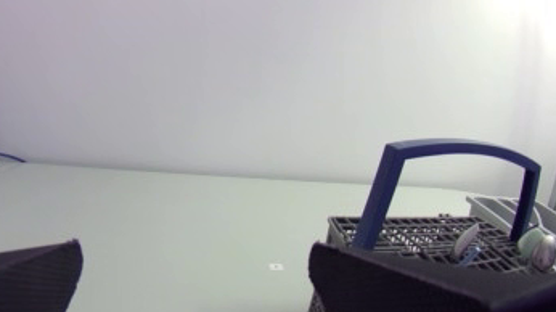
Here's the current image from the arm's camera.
Guess how far the surface at (x=32, y=13) is from the lens. I need it in cm.
Approximately 61.0 centimeters

Estimate the camera's range to the basket at (x=404, y=237). I need it in cm.
Approximately 33.0 centimeters

Depth reading at the surface at (x=132, y=13) (cm)?
Approximately 67.6 centimeters

Is the surface at (x=66, y=185) further away from the camera than the surface at (x=498, y=94)? Write 1 for yes and 0 for no.
0

How far does the camera sit from the surface at (x=66, y=28) (cm)?
Approximately 64.3 centimeters

hey which is further back, the surface at (x=484, y=214) or the surface at (x=209, y=174)
The surface at (x=209, y=174)

How much distance lies between the surface at (x=209, y=174) and the basket at (x=404, y=237), point to point (cm)?
Approximately 56.1 centimeters

